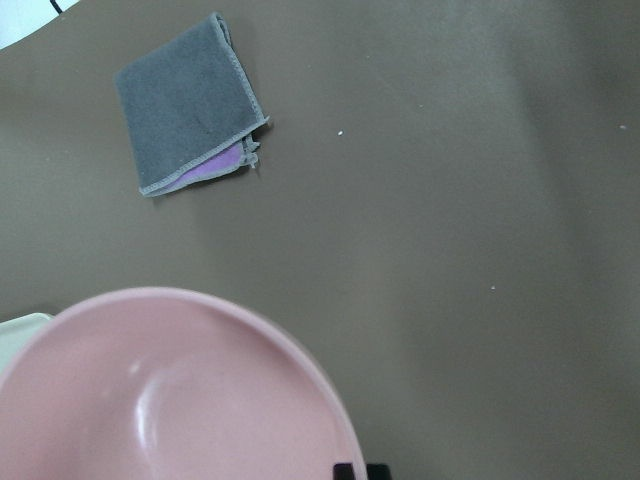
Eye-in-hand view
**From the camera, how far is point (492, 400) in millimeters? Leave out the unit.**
305

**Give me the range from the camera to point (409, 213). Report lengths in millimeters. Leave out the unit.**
327

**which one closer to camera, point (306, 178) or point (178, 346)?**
point (178, 346)

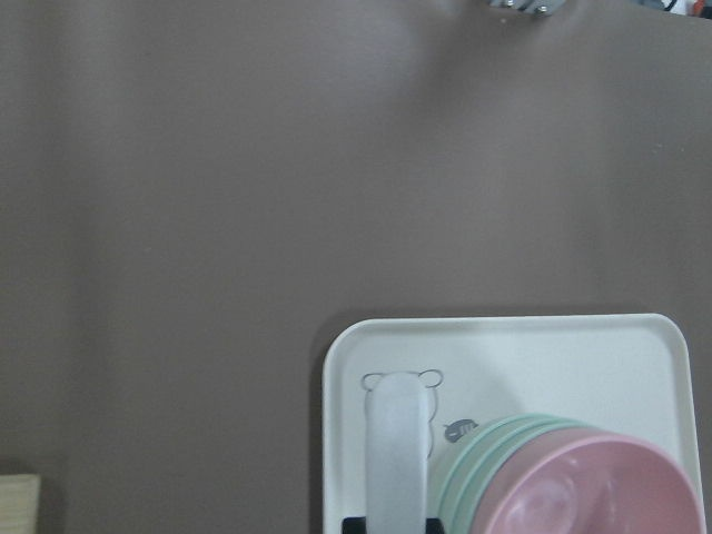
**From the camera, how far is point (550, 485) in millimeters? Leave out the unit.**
329

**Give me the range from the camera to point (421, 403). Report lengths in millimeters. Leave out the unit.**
151

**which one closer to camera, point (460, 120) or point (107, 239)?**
point (107, 239)

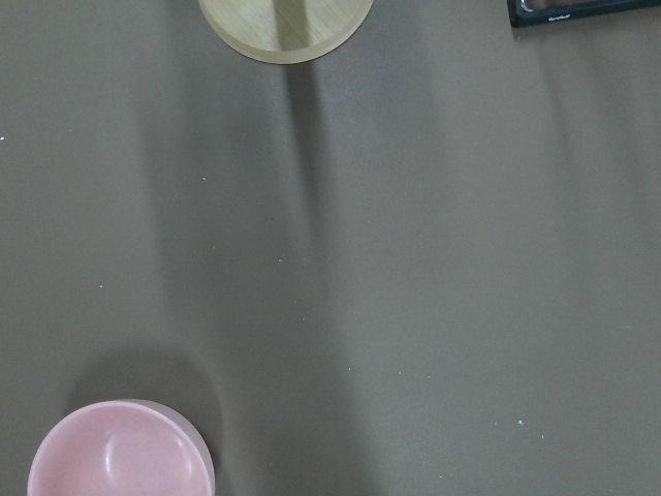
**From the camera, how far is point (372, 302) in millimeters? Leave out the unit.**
378

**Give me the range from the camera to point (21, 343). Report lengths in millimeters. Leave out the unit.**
402

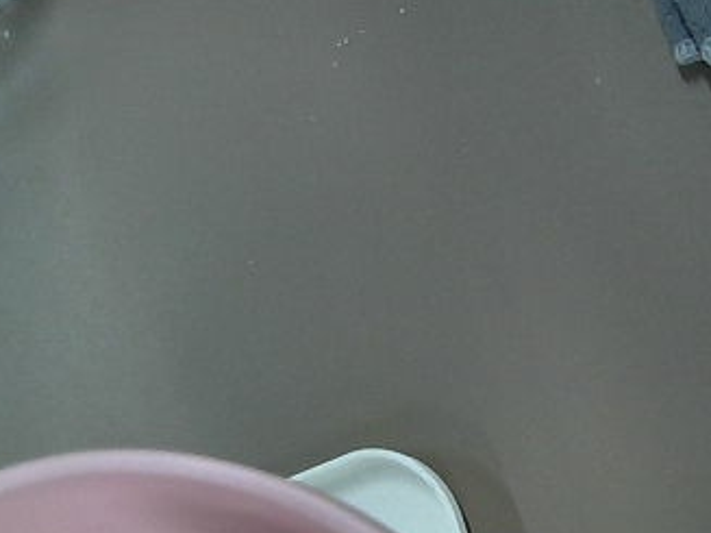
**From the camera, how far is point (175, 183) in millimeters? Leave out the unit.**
437

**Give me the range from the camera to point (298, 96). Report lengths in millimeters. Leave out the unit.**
404

